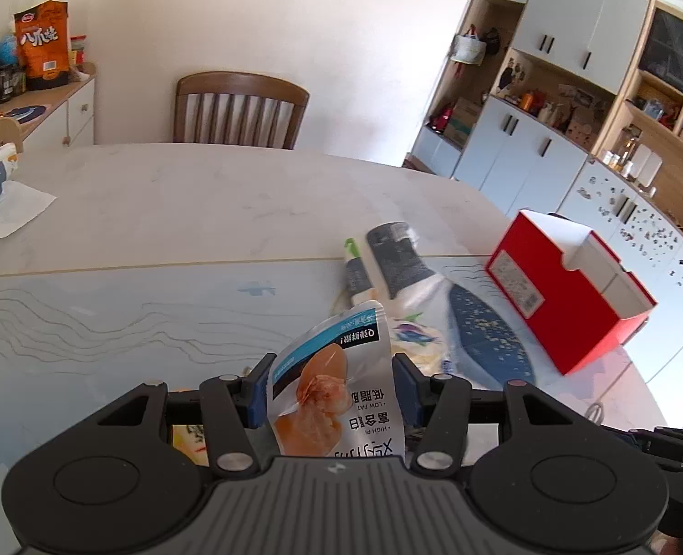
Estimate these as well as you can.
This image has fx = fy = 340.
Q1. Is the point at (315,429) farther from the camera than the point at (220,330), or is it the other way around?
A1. Looks like the point at (220,330).

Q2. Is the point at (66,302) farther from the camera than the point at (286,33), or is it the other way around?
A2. Looks like the point at (286,33).

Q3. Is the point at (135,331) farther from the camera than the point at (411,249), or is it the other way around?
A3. Looks like the point at (411,249).

